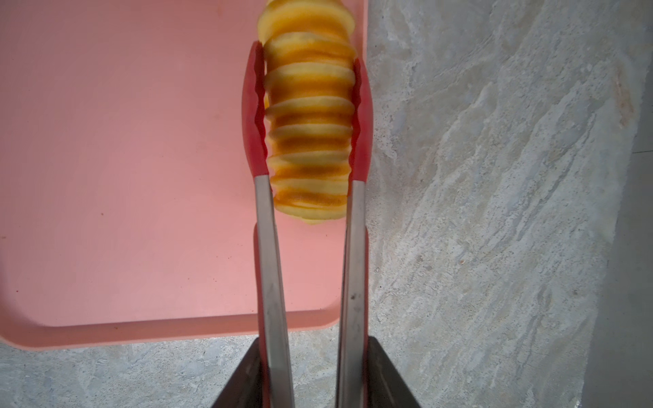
Need depth of the spot at (x=566, y=343) from the camera. Measure in cm. Just the number.
Answer: 24.6
What's the camera's distance to the spot at (x=91, y=324) (cm)? Just the number.
Answer: 17.6
Quick check: how far is the spot at (x=319, y=15) from the spot at (x=566, y=343) (cm)? Just the number.
Answer: 37.1
